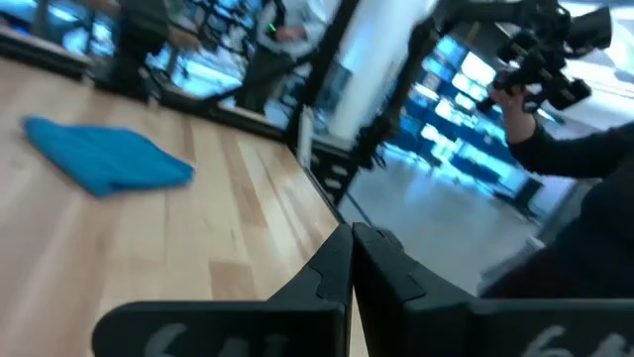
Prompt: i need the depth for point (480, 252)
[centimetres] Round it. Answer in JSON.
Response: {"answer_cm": 317}

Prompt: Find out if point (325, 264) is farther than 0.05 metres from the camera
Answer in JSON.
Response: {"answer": true}

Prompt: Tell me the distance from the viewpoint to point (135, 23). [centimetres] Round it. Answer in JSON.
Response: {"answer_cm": 56}

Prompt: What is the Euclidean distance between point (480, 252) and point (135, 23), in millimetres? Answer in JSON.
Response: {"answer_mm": 3383}

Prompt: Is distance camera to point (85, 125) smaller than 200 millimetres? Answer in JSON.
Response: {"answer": false}

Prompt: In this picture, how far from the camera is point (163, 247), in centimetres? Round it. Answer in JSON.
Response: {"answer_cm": 33}

